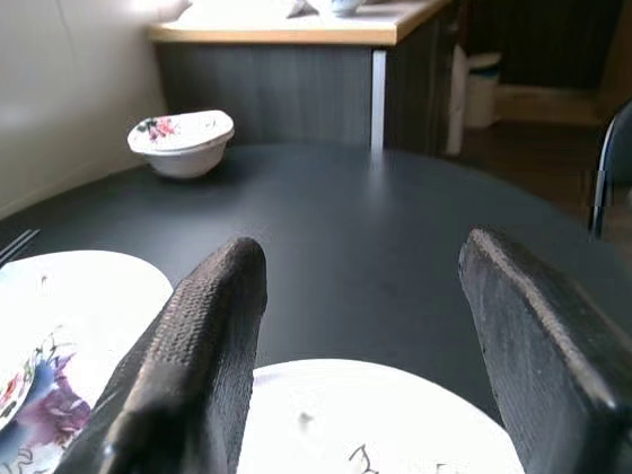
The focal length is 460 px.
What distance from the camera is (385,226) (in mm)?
470

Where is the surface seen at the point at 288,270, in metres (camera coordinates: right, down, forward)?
(-0.025, 0.029, 0.408)

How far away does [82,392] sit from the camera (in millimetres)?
292

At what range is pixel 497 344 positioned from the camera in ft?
0.273

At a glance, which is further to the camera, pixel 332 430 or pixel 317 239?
pixel 317 239

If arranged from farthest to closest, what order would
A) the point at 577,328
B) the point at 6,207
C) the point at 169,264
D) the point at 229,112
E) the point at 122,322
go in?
the point at 229,112
the point at 6,207
the point at 169,264
the point at 122,322
the point at 577,328

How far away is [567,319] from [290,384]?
19.5 cm

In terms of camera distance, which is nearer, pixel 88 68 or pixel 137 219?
pixel 137 219

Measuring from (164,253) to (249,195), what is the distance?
144mm

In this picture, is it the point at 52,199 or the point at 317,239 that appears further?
the point at 52,199

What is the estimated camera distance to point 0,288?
1.104 ft

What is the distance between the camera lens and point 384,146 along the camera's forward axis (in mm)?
692

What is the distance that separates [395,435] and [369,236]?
0.789 feet

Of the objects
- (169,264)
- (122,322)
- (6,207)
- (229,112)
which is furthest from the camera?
(229,112)

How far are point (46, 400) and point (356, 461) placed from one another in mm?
193

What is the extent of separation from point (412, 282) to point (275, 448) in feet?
0.656

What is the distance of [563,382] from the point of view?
0.061m

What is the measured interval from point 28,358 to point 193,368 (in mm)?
271

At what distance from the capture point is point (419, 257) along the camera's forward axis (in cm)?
41.6

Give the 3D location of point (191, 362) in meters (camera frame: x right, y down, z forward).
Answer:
(-0.016, 0.017, 0.061)

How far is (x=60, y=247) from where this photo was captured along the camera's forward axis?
45.9 cm

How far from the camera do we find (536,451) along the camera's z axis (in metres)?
0.069

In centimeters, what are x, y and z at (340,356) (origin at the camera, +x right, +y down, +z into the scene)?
(1.7, 8.2, 31.7)
